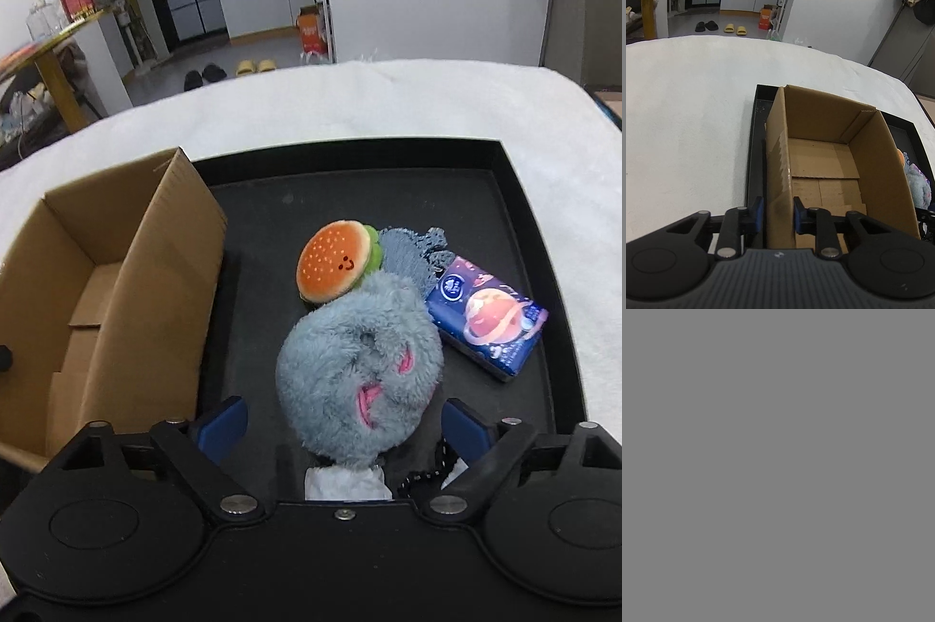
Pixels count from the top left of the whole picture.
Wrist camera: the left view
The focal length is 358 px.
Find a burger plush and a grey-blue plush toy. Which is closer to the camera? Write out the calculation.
Burger plush: pixel (335, 261), depth ≈ 21.1 cm
Grey-blue plush toy: pixel (359, 373), depth ≈ 14.1 cm
Comparison: 14.1 < 21.1
Closer to the camera: grey-blue plush toy
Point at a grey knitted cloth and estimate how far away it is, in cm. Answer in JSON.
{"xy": [408, 254], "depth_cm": 23.2}
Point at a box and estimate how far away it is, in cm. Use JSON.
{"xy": [95, 305], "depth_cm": 24.7}
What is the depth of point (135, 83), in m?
1.933
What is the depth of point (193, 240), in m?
0.200
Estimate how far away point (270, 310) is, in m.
0.250
